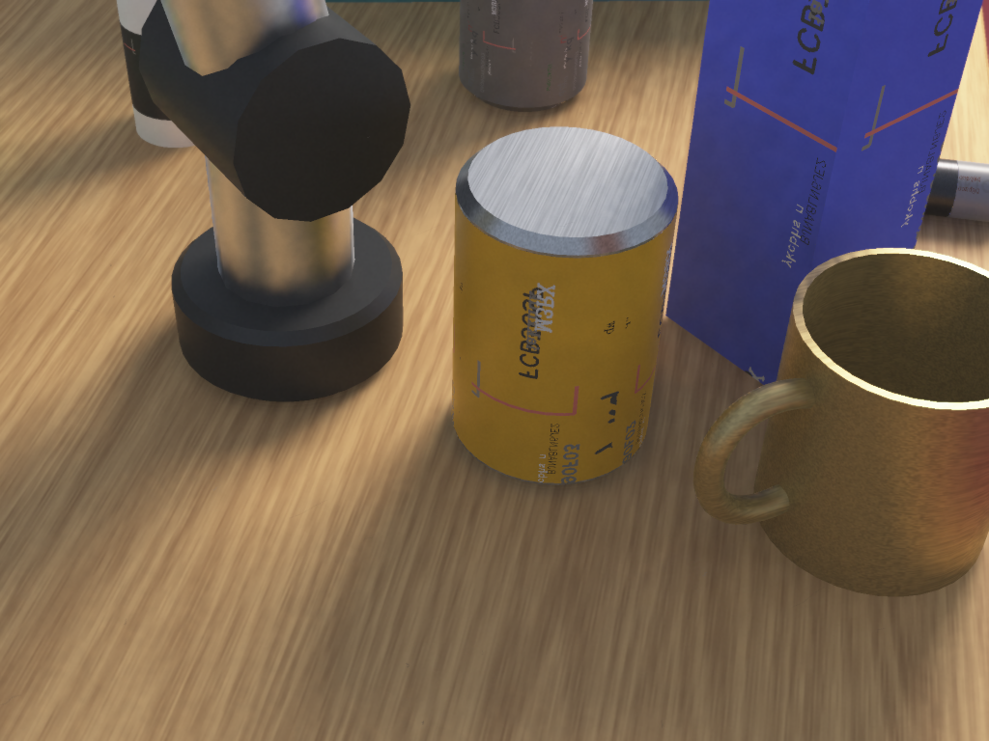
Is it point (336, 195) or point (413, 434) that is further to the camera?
point (413, 434)

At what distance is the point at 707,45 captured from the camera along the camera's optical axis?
1.675ft

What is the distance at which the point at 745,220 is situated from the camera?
532mm

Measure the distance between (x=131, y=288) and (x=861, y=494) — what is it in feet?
1.025

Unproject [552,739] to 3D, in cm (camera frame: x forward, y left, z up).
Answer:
(43.5, -1.8, -11.3)

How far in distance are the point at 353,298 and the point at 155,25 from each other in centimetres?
12.1

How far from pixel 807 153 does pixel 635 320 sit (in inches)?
3.43

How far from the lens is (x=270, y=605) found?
1.546ft

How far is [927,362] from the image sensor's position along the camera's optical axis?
1.675 feet

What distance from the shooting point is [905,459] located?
44.1cm

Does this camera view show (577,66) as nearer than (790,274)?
No

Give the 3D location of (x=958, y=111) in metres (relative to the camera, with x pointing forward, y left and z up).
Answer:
(0.729, -0.237, 0.133)

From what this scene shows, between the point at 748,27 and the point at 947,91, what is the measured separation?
80mm

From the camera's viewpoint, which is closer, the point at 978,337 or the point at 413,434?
the point at 978,337

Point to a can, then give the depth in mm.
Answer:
[558, 301], 457 mm

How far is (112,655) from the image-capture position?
0.454 m

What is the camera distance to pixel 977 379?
49.8cm

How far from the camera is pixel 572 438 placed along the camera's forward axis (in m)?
0.497
